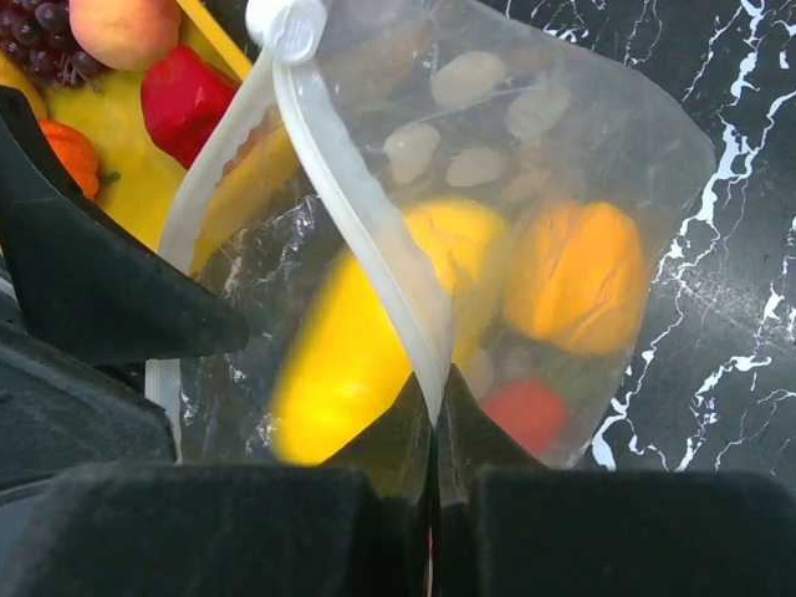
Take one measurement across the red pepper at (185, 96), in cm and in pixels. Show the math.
Real span ≈ 6.7 cm
Opposite edges: (152, 142), (209, 63)
Span in the image = √((209 − 152)² + (142 − 63)²) = 97 px
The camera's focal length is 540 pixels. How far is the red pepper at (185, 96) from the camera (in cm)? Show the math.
Distance from the camera = focal length × real span ÷ span in the image = 540 × 6.7 ÷ 97 = 37.3 cm
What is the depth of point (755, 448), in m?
0.329
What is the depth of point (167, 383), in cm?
19.2
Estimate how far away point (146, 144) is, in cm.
45.0
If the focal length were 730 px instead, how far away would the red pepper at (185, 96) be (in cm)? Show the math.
Distance from the camera = focal length × real span ÷ span in the image = 730 × 6.7 ÷ 97 = 50.4 cm
